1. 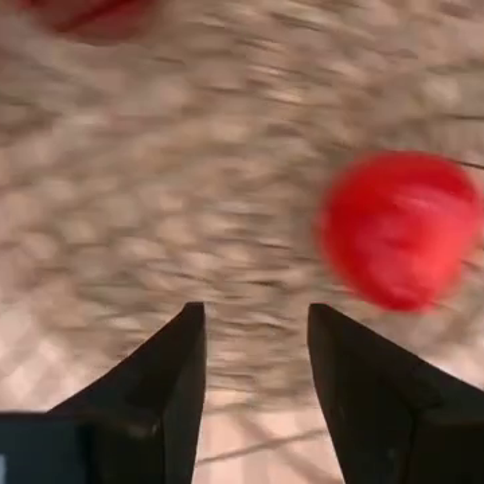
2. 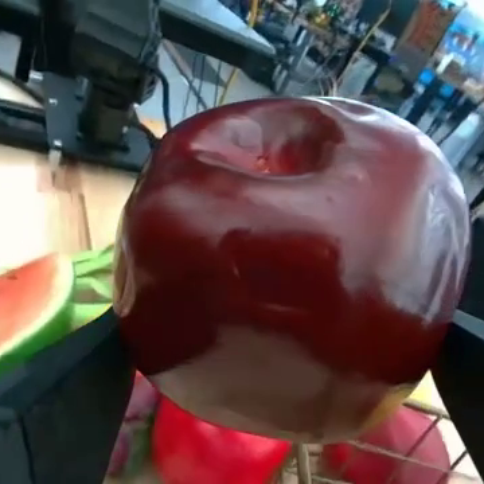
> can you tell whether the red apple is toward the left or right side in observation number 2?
Right
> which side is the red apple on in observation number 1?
Right
